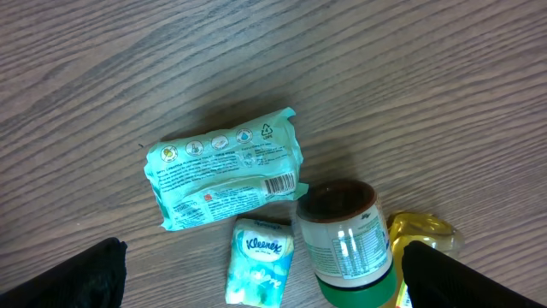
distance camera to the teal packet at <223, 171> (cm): 21.6
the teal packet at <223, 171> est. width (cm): 7.1
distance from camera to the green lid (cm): 20.7
